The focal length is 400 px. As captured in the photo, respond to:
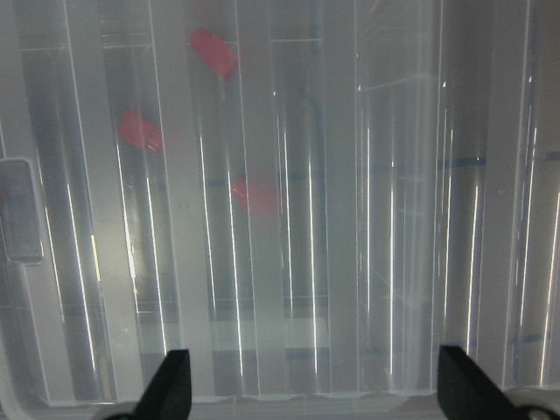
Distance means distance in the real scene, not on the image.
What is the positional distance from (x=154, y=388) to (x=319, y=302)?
237 mm

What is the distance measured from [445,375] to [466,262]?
21.2 cm

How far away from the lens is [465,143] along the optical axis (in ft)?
1.009

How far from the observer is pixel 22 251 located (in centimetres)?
32.3

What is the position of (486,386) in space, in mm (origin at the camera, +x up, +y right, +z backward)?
(-52, 58, -116)

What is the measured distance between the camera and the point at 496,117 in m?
0.306

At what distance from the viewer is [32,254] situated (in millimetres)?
325

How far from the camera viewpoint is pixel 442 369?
14.2 cm

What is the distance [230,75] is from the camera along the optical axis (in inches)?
12.16

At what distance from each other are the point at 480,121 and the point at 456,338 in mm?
179

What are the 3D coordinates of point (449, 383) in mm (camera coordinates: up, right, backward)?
(-59, 55, -136)

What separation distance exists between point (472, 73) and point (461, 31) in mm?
32

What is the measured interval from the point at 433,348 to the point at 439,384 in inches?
8.55

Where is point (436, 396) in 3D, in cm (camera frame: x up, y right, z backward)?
(-16.3, 13.0, -34.8)

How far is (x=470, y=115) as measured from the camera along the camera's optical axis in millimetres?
304

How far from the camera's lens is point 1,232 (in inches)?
12.51

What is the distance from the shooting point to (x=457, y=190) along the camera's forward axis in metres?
0.312
